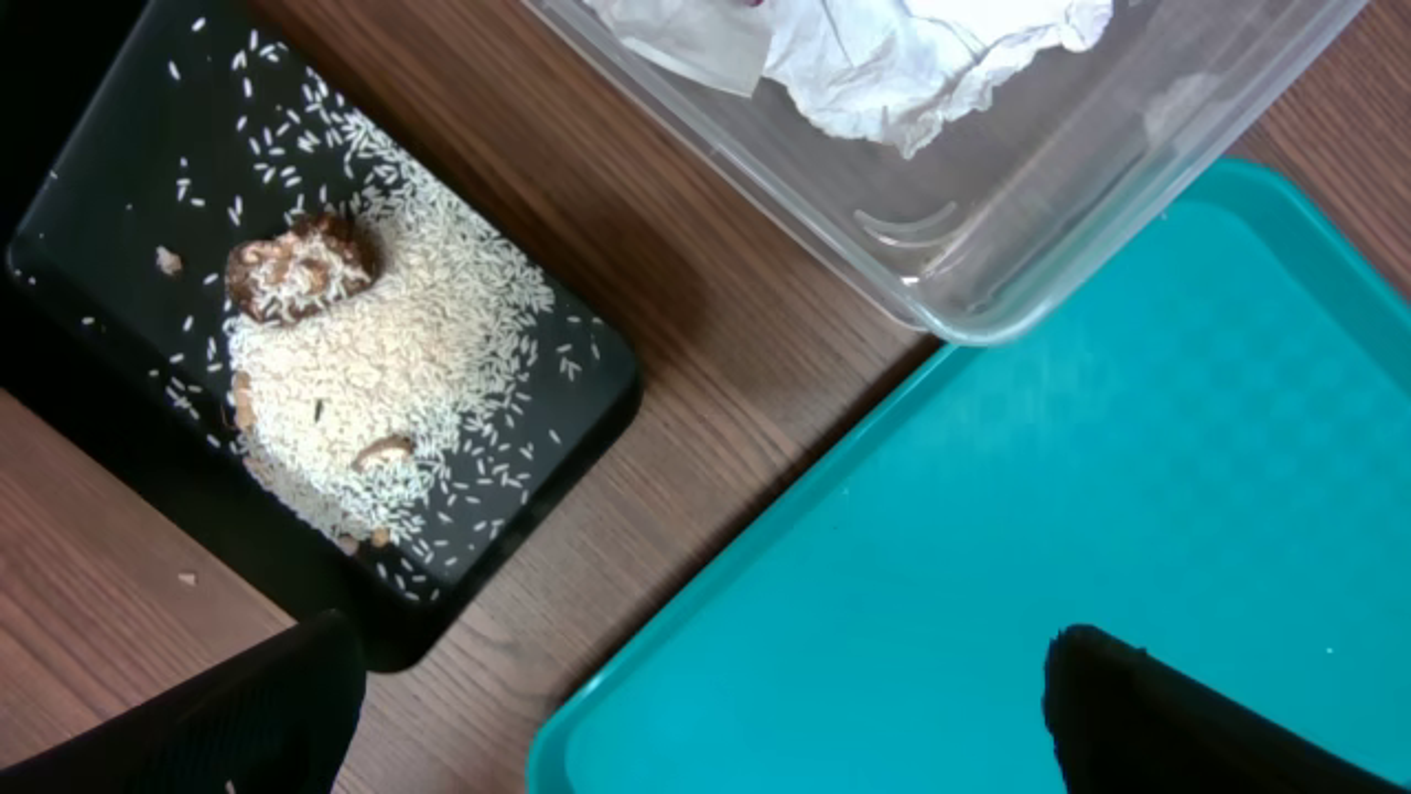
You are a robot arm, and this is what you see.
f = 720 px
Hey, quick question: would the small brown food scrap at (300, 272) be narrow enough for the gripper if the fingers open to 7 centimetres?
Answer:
Yes
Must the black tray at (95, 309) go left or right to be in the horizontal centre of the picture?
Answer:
right
